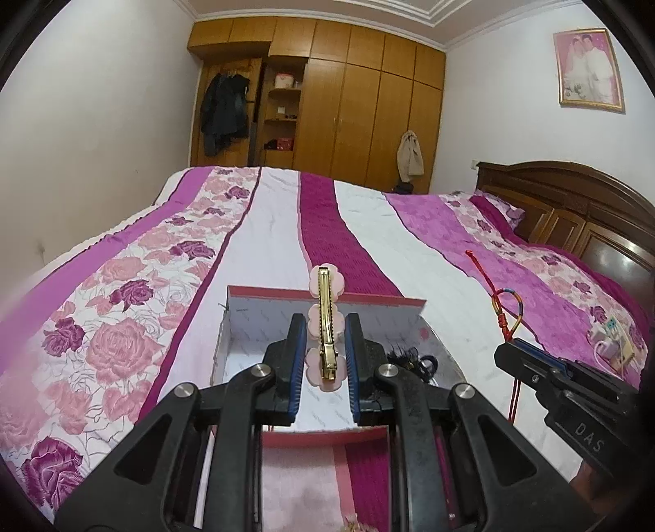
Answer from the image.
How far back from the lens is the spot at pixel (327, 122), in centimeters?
231.4
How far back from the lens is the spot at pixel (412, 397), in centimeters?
6.3
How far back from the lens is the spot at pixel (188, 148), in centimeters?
263.5
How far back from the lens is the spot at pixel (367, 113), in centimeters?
229.9
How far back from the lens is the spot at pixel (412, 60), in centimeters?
204.6
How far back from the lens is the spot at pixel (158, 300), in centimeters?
33.8
